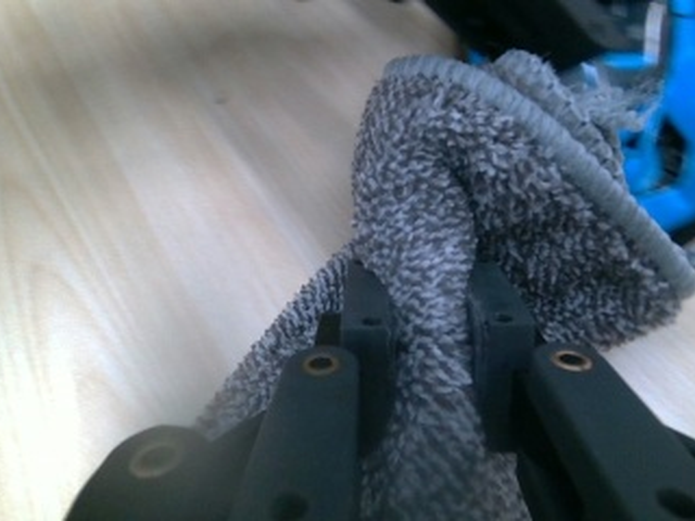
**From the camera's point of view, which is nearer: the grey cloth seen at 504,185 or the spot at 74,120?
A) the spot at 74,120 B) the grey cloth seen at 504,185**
B) the grey cloth seen at 504,185

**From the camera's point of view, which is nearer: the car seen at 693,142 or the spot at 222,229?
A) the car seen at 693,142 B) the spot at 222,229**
A) the car seen at 693,142

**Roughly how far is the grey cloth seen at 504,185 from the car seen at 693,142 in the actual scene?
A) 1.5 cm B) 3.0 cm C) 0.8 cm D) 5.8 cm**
D) 5.8 cm

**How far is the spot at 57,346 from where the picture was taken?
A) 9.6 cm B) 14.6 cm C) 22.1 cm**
B) 14.6 cm

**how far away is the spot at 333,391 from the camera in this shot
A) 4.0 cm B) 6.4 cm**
B) 6.4 cm

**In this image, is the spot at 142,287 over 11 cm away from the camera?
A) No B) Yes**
B) Yes

